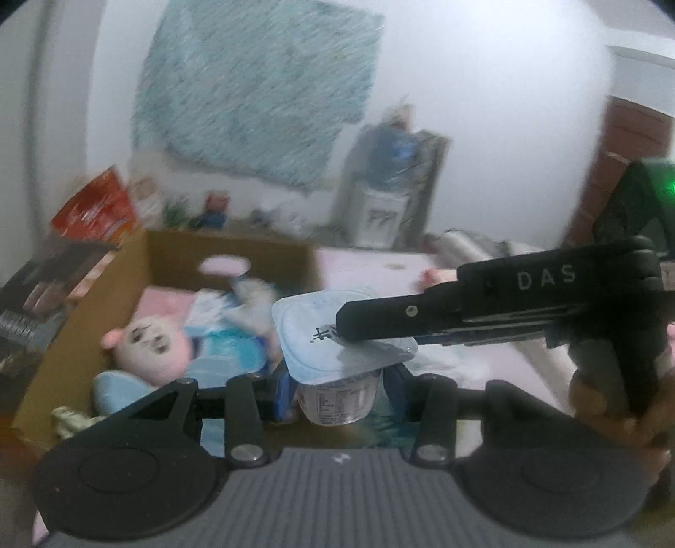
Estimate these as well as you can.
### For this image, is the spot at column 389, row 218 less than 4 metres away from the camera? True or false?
true

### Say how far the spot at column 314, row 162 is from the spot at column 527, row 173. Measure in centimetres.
162.8 centimetres

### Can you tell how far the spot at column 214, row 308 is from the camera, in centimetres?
44.0 centimetres

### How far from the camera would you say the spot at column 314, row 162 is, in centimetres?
177.5 centimetres

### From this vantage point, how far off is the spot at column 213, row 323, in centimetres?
40.4 centimetres

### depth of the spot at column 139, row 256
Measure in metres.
0.429 metres

